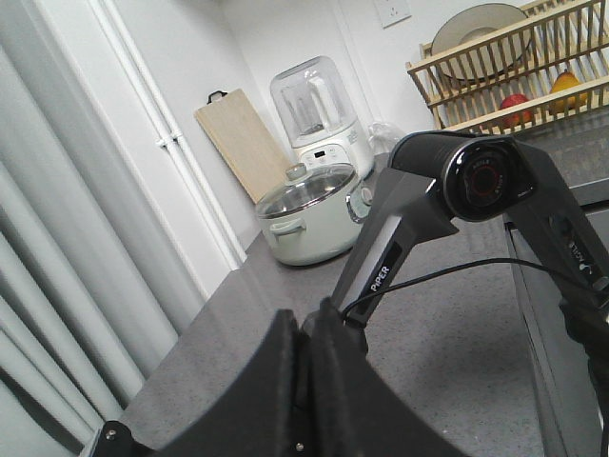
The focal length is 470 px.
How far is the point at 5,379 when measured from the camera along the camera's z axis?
2.130ft

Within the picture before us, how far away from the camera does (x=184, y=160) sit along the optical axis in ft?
3.495

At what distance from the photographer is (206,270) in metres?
1.052

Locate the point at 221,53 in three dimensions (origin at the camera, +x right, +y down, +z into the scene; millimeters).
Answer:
(-246, -457, 1381)

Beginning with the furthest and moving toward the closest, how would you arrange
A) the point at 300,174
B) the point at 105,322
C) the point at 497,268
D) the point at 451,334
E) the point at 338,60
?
the point at 338,60 > the point at 300,174 > the point at 105,322 > the point at 497,268 > the point at 451,334

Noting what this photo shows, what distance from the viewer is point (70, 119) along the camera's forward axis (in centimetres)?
84.9

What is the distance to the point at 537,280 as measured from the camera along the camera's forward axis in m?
0.651

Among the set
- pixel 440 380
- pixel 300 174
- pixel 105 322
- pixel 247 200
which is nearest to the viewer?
pixel 440 380

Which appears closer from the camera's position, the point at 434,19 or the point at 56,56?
the point at 56,56

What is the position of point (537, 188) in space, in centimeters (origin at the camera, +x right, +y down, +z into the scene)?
(16.9, -1.5, 34.5)

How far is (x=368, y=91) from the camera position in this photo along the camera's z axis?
1446 mm

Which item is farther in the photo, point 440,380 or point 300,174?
point 300,174

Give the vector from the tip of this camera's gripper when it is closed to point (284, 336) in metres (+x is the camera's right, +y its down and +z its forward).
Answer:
(-0.004, -0.007, -0.020)

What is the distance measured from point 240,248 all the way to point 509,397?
755mm

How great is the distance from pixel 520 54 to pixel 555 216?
31.95 inches

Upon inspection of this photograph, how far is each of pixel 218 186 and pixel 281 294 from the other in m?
0.373

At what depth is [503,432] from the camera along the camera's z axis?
0.469m

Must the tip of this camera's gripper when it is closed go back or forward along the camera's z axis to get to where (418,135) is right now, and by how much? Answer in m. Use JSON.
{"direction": "forward", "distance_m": 0.291}

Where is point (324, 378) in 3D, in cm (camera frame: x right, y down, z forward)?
(0.3, 3.1, 8.6)

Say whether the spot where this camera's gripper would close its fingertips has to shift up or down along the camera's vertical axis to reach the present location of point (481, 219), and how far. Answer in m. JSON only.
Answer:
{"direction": "up", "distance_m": 0.026}

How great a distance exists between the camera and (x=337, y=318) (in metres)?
0.106

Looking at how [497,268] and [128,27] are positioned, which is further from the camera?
[128,27]

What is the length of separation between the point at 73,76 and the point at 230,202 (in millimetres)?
457

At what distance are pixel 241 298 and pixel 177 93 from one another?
513 mm

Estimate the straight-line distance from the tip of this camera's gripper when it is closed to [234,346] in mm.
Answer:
741

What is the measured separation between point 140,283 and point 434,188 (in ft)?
2.238

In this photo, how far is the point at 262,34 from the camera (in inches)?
58.71
